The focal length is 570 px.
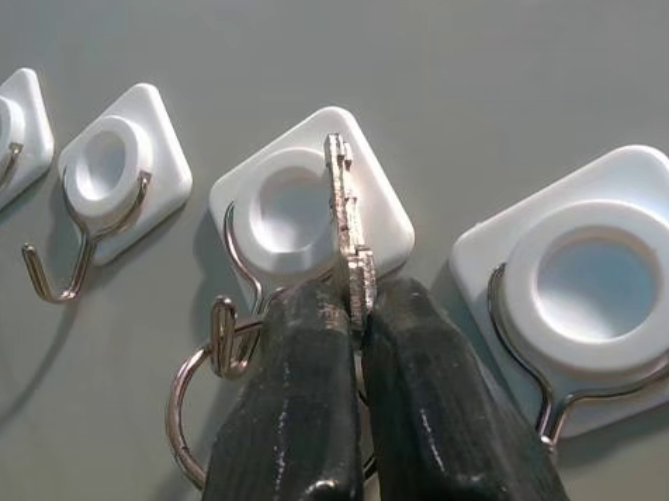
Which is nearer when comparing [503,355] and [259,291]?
[503,355]

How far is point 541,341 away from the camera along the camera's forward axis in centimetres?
9.9

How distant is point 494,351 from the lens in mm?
104

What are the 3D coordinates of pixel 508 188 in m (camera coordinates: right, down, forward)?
(0.034, -0.012, 0.113)

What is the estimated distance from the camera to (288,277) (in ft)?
0.41

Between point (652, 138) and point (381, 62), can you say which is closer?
point (652, 138)

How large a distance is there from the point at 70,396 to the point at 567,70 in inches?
5.72

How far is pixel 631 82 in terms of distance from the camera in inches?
4.22

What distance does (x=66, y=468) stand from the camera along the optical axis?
0.15 m

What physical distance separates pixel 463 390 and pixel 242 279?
0.08 metres

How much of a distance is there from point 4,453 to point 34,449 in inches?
0.50

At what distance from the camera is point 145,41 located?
0.17m

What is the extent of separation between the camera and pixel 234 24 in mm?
157

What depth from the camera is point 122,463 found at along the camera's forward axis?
5.46 inches

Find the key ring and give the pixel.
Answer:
(198, 404)

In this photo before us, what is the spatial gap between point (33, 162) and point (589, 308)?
16.7cm

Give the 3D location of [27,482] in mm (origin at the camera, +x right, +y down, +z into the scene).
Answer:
(-86, 65, 152)

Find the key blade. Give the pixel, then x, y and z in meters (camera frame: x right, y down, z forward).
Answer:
(343, 230), at (0.002, -0.004, 0.121)

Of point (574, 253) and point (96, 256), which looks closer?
point (574, 253)
